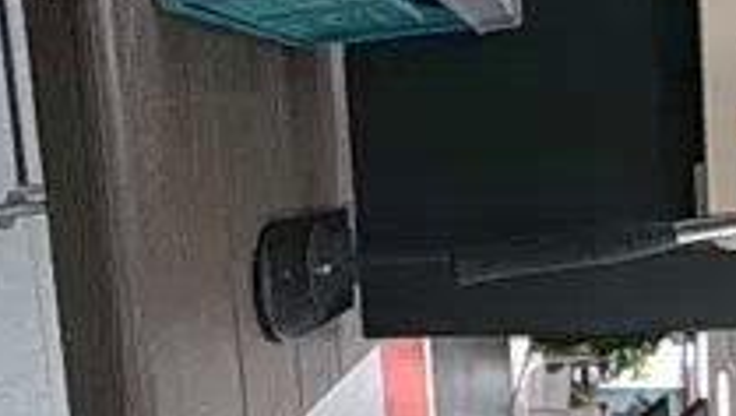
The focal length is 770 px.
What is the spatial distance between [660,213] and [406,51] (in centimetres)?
22.3

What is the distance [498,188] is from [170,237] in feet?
0.93

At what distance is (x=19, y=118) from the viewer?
119.0 centimetres

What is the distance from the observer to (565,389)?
4.40m

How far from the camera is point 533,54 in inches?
22.17

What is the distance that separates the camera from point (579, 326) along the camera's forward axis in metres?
0.58

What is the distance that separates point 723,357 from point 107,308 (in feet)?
14.74

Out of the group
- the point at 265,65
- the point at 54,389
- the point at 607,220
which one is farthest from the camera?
the point at 54,389

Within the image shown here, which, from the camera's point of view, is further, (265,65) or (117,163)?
(265,65)

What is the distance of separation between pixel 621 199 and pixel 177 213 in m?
0.33

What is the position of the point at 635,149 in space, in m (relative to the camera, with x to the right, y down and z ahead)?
(0.193, -0.042, 0.544)

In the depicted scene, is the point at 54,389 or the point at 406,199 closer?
the point at 406,199

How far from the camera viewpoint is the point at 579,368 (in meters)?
4.36

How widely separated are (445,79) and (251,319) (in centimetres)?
24.5

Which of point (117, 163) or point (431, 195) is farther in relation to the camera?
point (431, 195)

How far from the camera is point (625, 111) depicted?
1.789 ft

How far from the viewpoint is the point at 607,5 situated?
0.55 meters

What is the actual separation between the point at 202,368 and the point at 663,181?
1.133 feet

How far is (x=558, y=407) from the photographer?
173.65 inches

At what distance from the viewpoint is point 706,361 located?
412.8cm

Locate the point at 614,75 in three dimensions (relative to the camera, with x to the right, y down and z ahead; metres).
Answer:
(0.178, -0.095, 0.547)

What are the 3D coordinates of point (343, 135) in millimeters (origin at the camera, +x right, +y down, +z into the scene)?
(-19, -58, 622)

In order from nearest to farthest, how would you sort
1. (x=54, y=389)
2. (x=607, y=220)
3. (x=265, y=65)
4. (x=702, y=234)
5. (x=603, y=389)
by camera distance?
1. (x=702, y=234)
2. (x=265, y=65)
3. (x=607, y=220)
4. (x=54, y=389)
5. (x=603, y=389)
